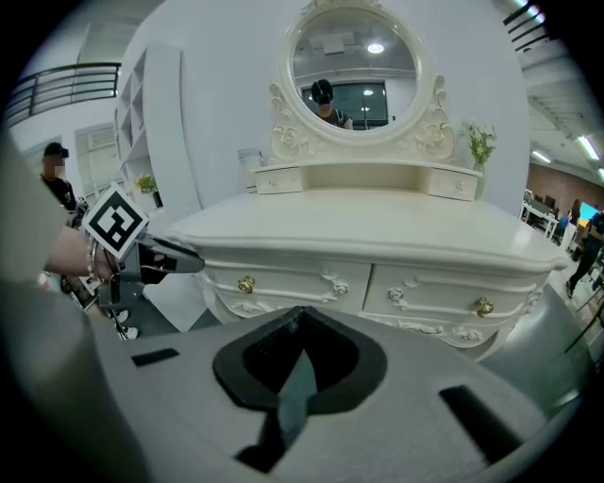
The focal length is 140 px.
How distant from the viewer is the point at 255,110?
0.466m

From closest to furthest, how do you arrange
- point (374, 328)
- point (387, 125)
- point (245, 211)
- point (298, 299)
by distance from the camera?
point (374, 328) < point (298, 299) < point (245, 211) < point (387, 125)

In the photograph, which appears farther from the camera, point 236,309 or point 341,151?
point 341,151

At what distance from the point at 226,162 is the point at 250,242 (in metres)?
0.672

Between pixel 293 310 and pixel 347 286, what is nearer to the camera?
pixel 293 310

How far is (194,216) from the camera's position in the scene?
352 millimetres

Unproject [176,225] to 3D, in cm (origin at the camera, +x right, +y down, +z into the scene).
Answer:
(-33.9, -2.8, 30.0)

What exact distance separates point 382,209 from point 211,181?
87.9 centimetres

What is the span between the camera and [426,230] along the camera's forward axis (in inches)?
6.27

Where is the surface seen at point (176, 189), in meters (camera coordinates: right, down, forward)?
(-0.761, -0.282, 0.649)

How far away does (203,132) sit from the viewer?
0.577 meters

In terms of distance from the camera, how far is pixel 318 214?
0.247m

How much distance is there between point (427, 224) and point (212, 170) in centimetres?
93.4

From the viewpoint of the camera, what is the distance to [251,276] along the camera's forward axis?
0.814 ft

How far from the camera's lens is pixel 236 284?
0.882 feet

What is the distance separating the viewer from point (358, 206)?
0.887ft

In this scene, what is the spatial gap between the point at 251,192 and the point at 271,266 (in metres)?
0.446
